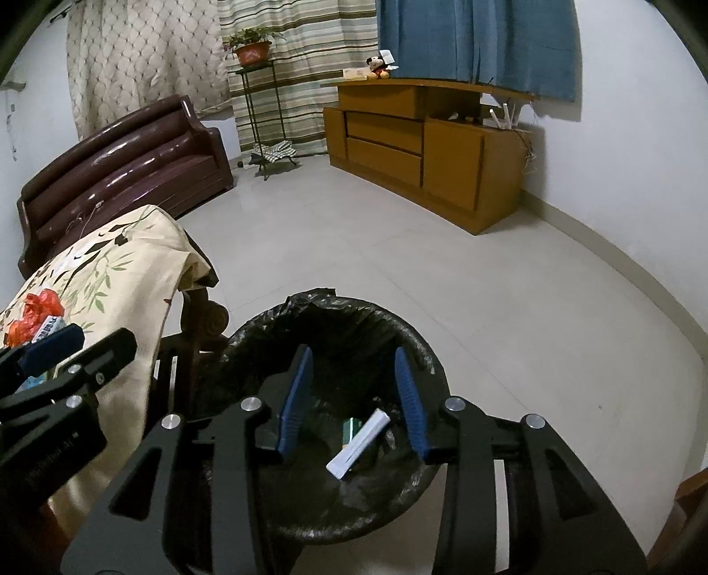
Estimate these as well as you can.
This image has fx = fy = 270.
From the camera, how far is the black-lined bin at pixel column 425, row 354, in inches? Approximately 9.1 in.
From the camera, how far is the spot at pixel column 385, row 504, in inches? Approximately 6.0 in.
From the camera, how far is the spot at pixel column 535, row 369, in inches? Approximately 26.8 in.
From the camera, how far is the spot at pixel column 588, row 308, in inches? Approximately 31.6 in.
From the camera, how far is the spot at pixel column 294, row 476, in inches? Approximately 9.2 in.
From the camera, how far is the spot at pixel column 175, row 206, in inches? Approximately 63.6 in.
